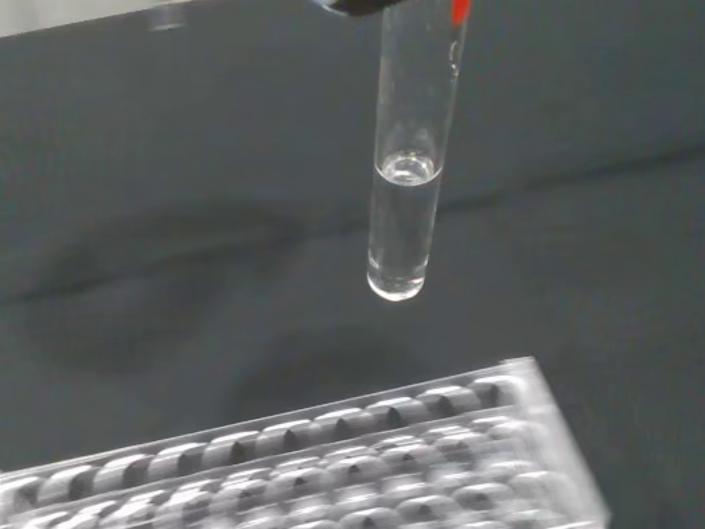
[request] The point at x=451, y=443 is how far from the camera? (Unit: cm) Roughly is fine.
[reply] 42 cm
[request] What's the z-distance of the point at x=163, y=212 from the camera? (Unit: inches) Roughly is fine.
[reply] 22 in
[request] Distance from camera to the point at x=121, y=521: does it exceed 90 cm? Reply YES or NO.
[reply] NO
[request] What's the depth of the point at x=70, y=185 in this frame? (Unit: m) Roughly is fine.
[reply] 0.59 m
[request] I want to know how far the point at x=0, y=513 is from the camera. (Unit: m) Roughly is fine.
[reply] 0.35 m
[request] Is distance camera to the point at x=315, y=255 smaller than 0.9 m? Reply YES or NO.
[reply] YES
